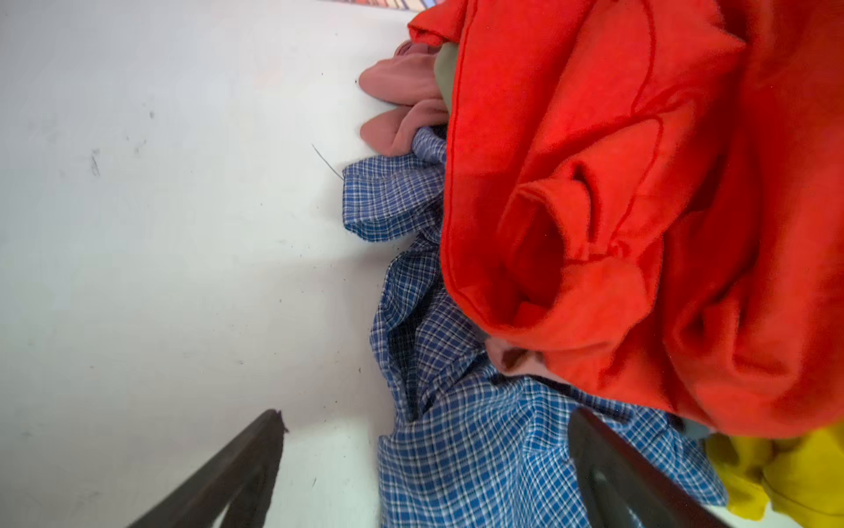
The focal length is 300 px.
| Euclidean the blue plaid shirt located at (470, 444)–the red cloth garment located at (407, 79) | 25.7 cm |
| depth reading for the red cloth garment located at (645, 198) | 12.3 cm |
